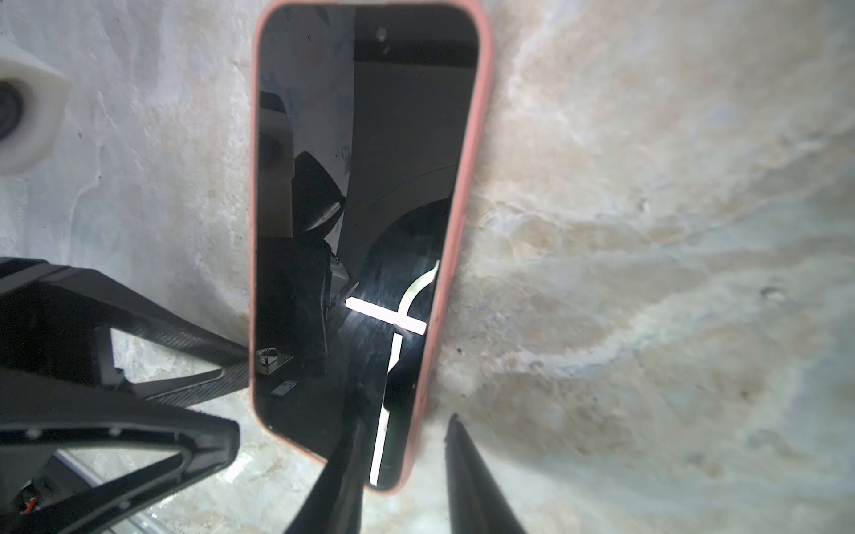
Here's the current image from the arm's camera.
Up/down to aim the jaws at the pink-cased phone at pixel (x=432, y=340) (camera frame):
Up
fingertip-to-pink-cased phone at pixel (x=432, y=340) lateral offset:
1.0 centimeters right
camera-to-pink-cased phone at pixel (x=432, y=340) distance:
9.7 centimeters
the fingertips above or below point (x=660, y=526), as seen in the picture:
Above
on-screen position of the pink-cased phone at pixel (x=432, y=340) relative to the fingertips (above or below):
Above
